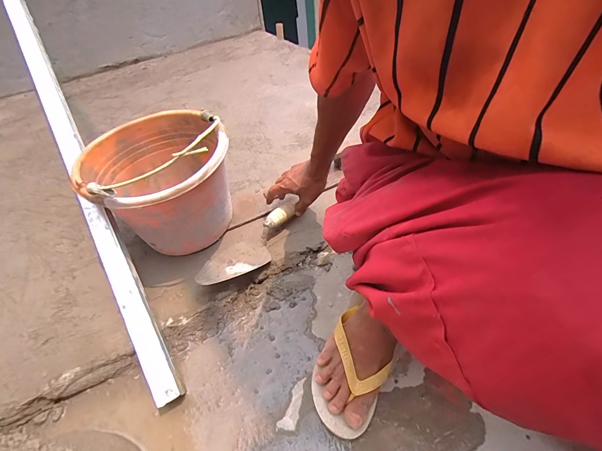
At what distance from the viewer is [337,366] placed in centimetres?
46.3

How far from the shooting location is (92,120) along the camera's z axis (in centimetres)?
127.6

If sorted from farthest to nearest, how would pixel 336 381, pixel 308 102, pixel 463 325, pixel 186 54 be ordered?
pixel 186 54 > pixel 308 102 > pixel 336 381 > pixel 463 325

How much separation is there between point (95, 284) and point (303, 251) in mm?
403

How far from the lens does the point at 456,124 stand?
0.176m

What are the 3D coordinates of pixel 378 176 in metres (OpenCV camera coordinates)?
(0.077, -0.048, 0.310)

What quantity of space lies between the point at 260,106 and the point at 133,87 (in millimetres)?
605

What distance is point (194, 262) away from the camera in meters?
0.602

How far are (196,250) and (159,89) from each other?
99.2cm

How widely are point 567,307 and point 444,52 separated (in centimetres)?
12.7

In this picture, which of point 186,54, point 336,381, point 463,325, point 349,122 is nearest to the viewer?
point 463,325

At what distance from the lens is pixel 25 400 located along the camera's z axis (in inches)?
18.89

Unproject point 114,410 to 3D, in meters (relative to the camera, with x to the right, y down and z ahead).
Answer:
(-0.285, 0.283, 0.484)

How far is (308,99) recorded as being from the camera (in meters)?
1.102

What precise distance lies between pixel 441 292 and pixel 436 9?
135mm

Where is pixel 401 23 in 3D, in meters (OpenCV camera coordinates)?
(0.052, -0.105, 0.164)

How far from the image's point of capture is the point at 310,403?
46.4 cm

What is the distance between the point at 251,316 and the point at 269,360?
86 millimetres

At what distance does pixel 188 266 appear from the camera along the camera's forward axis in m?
0.596

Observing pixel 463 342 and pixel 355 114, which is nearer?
pixel 463 342

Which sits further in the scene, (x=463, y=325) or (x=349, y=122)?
(x=349, y=122)

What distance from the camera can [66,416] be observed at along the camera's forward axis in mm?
481
